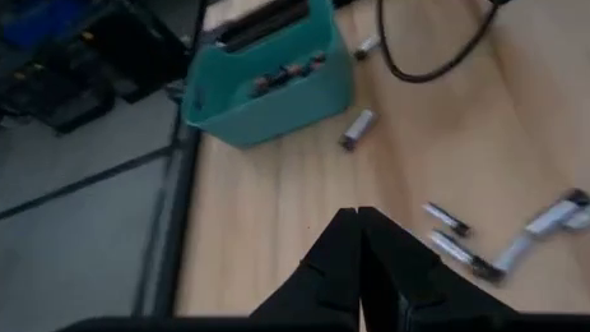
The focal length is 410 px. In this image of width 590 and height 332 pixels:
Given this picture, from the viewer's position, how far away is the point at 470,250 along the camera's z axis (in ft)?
1.07

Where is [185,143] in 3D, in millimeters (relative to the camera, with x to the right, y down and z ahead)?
(-152, -31, 581)

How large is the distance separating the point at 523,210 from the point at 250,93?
37.4 centimetres

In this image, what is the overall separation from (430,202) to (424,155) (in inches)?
1.99

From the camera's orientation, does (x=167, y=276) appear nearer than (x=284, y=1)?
Yes

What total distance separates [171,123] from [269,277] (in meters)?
1.95

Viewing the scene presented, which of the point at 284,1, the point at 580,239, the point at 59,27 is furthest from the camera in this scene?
the point at 59,27

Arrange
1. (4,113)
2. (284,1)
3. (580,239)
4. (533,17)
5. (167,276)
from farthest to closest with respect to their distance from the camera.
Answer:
(4,113) > (284,1) > (167,276) > (533,17) > (580,239)

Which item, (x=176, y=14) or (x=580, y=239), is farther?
(x=176, y=14)

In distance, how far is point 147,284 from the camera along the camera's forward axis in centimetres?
170.9

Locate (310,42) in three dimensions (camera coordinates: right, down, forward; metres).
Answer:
(0.020, -0.160, 0.534)

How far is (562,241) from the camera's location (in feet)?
0.97

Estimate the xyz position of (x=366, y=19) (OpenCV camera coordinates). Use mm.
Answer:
(95, -193, 537)

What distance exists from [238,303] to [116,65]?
2248 mm

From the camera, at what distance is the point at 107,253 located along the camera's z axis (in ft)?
6.37

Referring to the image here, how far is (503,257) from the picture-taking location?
310 millimetres

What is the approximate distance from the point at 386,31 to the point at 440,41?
0.251 ft

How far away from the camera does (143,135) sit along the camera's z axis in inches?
90.76

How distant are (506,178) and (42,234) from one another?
254.3 centimetres

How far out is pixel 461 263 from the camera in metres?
0.33

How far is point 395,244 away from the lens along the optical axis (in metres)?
0.08

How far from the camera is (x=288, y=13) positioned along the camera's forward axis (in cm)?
61.1

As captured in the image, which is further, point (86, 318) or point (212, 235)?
point (86, 318)
